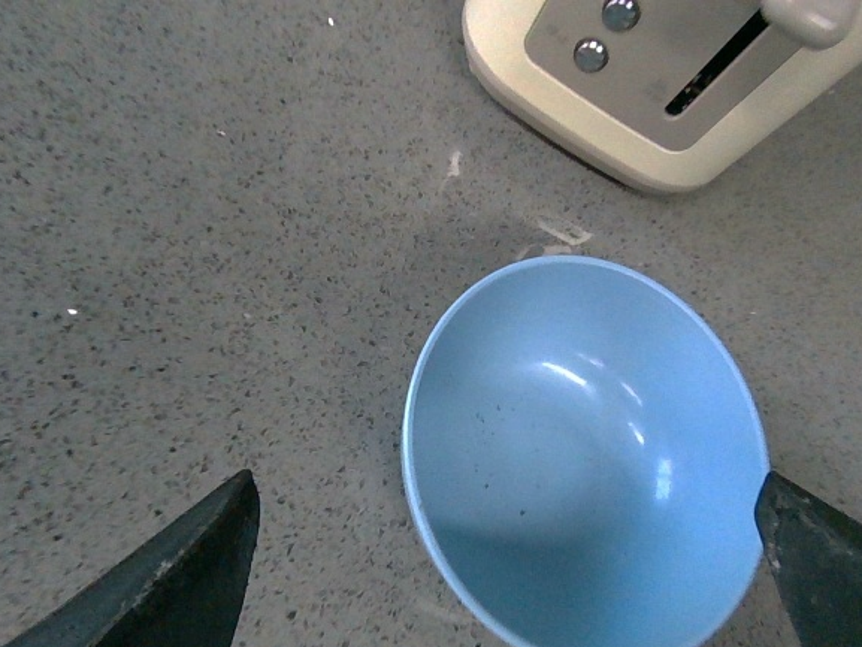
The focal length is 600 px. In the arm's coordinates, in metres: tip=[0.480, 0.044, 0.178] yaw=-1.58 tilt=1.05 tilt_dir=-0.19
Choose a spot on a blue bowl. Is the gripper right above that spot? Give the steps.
Blue bowl: pixel (587, 459)
Spot straight below the gripper: (352, 590)
Error right in the image ~ 0.091 m
Error up in the image ~ 0.056 m
Image right, in the arm's axes = (cos(yaw), sin(yaw)) = (cos(-1.58), sin(-1.58)) = (-0.009, -1.000)
Image up, in the arm's axes = (-sin(yaw), cos(yaw)) = (1.000, -0.009)
Move = error right * image right + error up * image up = 0.091 * (-0.009, -1.000) + 0.056 * (1.000, -0.009) = (0.055, -0.092) m
Target = tip + move = (0.480, 0.044) + (0.055, -0.092) = (0.535, -0.048) m
Length of the move = sqrt(0.055**2 + (-0.092)**2) = 0.107 m
Lined up (within 0.02 m)? 0.107 >= 0.02, so no
